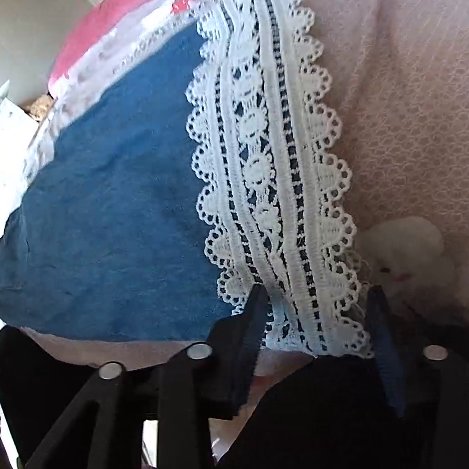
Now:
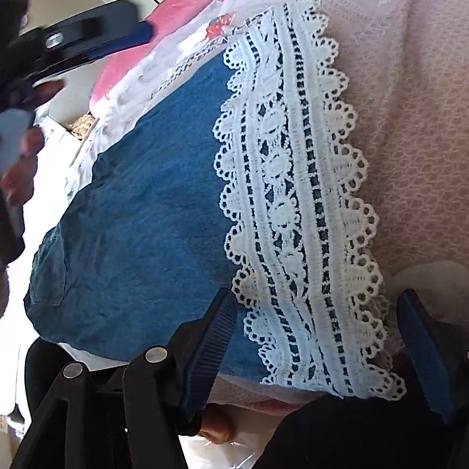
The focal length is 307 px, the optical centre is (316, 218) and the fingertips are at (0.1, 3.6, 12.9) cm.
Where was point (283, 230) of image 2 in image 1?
[257, 186]
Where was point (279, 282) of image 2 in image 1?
[253, 240]
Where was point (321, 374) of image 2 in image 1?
[295, 332]
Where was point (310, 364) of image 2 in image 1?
[284, 323]
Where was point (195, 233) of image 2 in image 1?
[166, 196]
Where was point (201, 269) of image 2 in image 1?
[172, 232]
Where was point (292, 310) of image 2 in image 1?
[266, 267]
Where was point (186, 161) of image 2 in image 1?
[156, 126]
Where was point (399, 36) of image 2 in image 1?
[372, 11]
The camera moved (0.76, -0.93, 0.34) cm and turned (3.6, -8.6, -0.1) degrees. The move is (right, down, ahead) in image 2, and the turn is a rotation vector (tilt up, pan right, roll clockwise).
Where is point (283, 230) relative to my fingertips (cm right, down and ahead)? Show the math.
Same point in image 1: (257, 186)
Lens distortion: small
Corrected for the turn = (257, 186) rotated by (-3.6, 8.6, 0.1) degrees = (304, 206)
Parallax in y = 206 - 230 = -24 px
Pixels from centre = 206 - 218 = -12 px
Depth = (focal length · move down - pixels from centre · move ahead) / parallax = (307 · (-0.93) - (-12) · 0.34) / (-24) = (-285.51 - (-4.08)) / (-24) = -281.43 / (-24) = 11.7 cm
Right of the camera = (x - centre x) · depth / focal length = (283 - 316) · 11.7 / 307 = -1.3 cm
Down from the camera = (y - centre y) · depth / focal length = (230 - 218) · 11.7 / 307 = 0.5 cm
Offset = (right, down, depth) - fingertips = (-1.3, 0.5, 11.7) - (0.1, 3.6, 12.9) = (-1.4, -3.1, -1.2) cm
Between the fingers? no
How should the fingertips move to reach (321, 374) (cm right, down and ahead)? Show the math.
Same point in image 1: (295, 332)
Lens distortion: large, but it has little effect on this depth
Corrected for the turn = (295, 332) rotated by (-3.6, 8.6, 0.1) degrees = (341, 355)
Parallax in x = 341 - 321 = 20 px
Pixels from centre = 341 - 316 = 25 px
Depth = (focal length · move right - pixels from centre · move ahead) / parallax = (307 · 0.76 - 25 · 0.34) / 20 = (233.32 - 8.5) / 20 = 224.82 / 20 = 11.2 cm
Right of the camera ≈ 0.2 cm
Down from the camera ≈ 6.3 cm
Offset = (right, down, depth) - fingertips = (0.2, 6.3, 11.2) - (0.1, 3.6, 12.9) = (0.1, 2.7, -1.7) cm
Between the fingers? no
